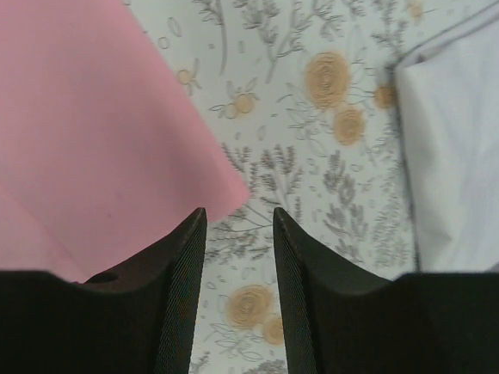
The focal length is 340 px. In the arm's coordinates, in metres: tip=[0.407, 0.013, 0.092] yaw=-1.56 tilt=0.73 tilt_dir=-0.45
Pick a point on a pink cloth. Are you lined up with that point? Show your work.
Pink cloth: at (91, 152)
Spot straight below the gripper: (195, 173)
Gap right in the picture: about -0.061 m
Gap up in the picture: about 0.019 m
Picture right, in the arm's axes = (cos(yaw), sin(yaw)) = (cos(-1.56), sin(-1.56)) = (0.011, -1.000)
Picture up, in the arm's axes = (-sin(yaw), cos(yaw)) = (1.000, 0.011)
Move = gap right * picture right + gap up * picture up = -0.061 * (0.011, -1.000) + 0.019 * (1.000, 0.011) = (0.018, 0.061) m
Target = tip + move = (0.407, 0.013) + (0.018, 0.061) = (0.425, 0.074) m
Distance to move = sqrt(0.018^2 + 0.061^2) = 0.064 m
Lined up (within 0.02 m)? 0.064 >= 0.02, so no
